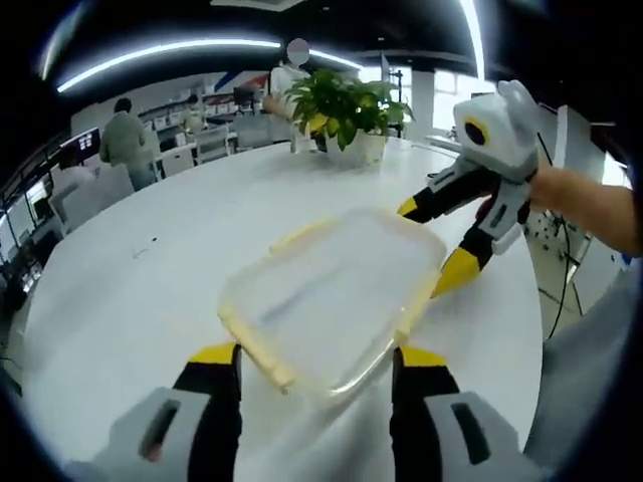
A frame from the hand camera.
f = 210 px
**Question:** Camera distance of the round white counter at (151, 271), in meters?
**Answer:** 0.244 m

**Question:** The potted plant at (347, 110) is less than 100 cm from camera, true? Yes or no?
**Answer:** Yes

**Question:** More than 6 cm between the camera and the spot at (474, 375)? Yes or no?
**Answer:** Yes

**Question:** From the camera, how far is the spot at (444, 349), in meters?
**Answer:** 0.154 m

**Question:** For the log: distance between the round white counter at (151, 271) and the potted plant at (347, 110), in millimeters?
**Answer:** 579 mm

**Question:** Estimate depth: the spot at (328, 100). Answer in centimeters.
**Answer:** 47.3 cm

